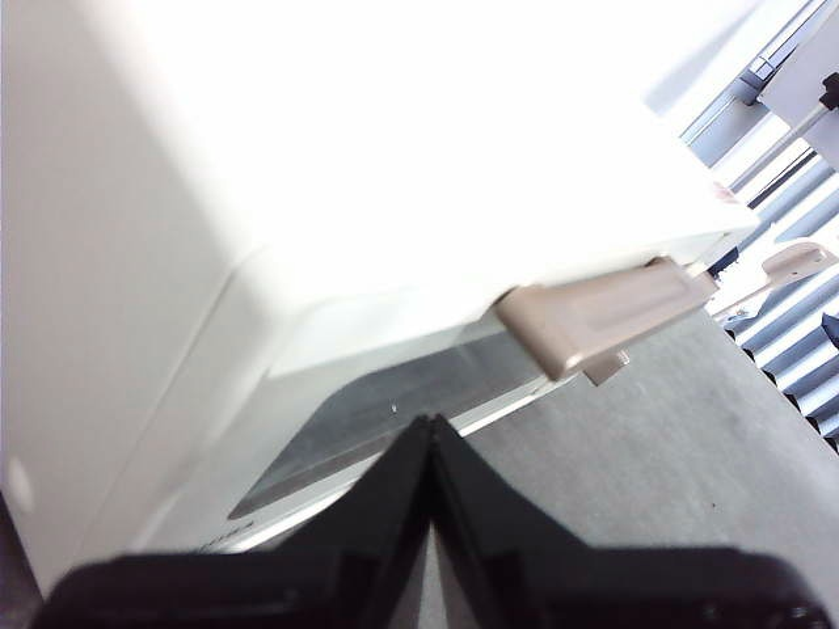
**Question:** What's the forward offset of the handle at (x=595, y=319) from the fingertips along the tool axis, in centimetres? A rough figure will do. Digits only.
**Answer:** 7

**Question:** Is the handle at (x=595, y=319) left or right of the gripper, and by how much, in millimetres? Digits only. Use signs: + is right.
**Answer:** 51

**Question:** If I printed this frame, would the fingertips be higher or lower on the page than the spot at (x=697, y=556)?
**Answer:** higher

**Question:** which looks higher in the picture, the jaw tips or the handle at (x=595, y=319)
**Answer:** the handle at (x=595, y=319)

